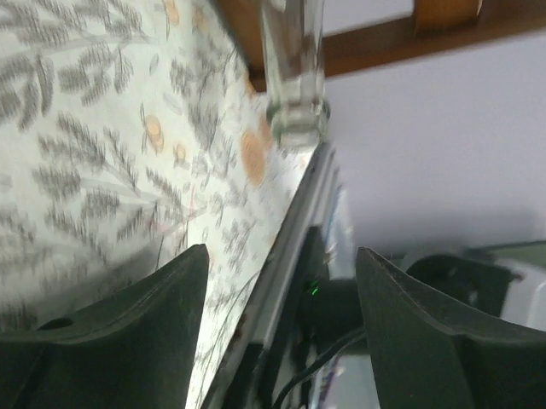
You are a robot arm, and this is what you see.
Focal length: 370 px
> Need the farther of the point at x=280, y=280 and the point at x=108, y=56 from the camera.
the point at x=280, y=280
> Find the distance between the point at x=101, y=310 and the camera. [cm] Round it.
8 cm
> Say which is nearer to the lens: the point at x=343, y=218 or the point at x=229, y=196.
the point at x=229, y=196
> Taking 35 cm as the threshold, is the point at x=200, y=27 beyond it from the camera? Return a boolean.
false
